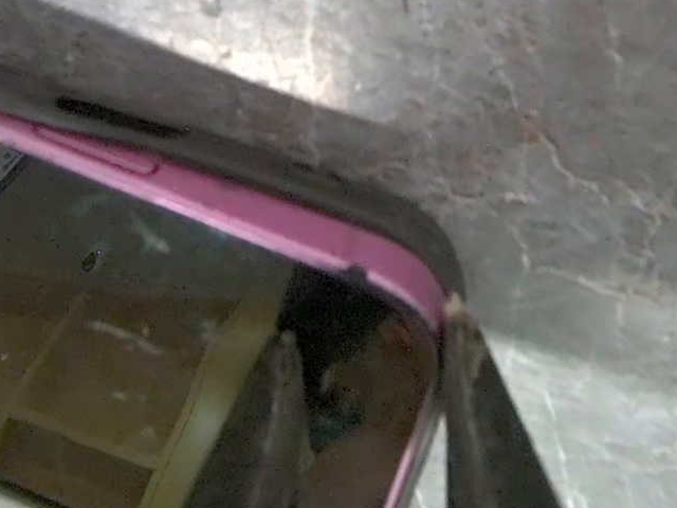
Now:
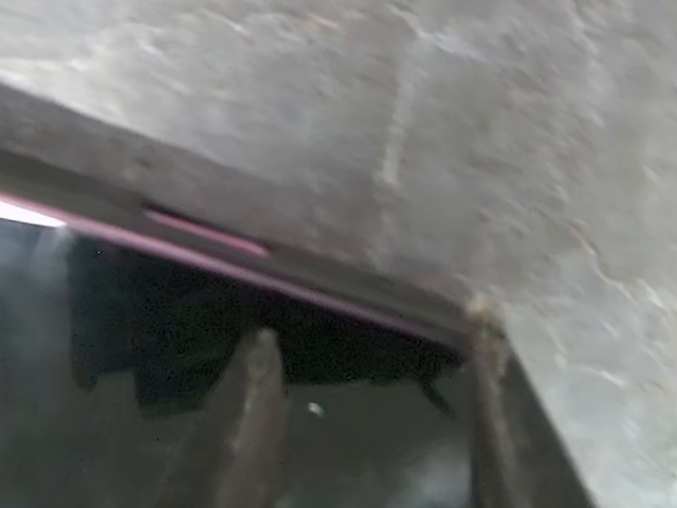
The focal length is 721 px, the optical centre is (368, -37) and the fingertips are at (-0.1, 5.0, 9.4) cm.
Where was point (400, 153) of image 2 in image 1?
[317, 36]
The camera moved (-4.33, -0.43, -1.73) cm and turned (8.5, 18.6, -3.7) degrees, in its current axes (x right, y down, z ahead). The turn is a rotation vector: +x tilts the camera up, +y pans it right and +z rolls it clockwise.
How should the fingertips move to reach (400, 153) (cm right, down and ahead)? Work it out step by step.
Match in image 1: (317, 36)
Lens distortion: small
Corrected for the turn = (317, 36) rotated by (-8.5, -18.6, 3.7) degrees = (53, 146)
Shift in x = 53 - 400 = -347 px
Pixels from centre = 53 - 368 = -315 px
Depth = (focal length × move right - pixels from centre × move ahead) / shift = (721 × (-4.33) - (-315) × (-1.73)) / (-347) = (-3121.93 - 544.95) / (-347) = -3666.88 / (-347) = 10.6 cm
Right of the camera ≈ 0.5 cm
Down from the camera ≈ 2.6 cm
From the fingertips = (right, down, depth) - fingertips = (0.5, 2.6, 10.6) - (-0.1, 5.0, 9.4) = (0.6, -2.4, 1.2) cm
Would the fingertips close on that exact spot? no
